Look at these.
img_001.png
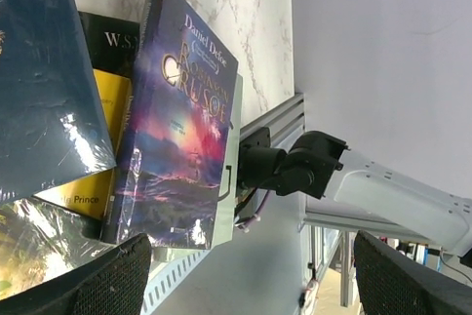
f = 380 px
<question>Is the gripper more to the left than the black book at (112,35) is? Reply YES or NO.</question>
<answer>NO</answer>
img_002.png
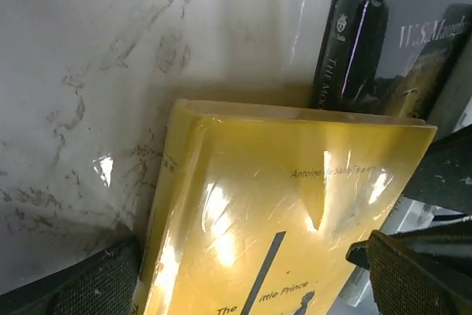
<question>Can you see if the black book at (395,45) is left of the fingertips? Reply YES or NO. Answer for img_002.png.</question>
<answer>NO</answer>
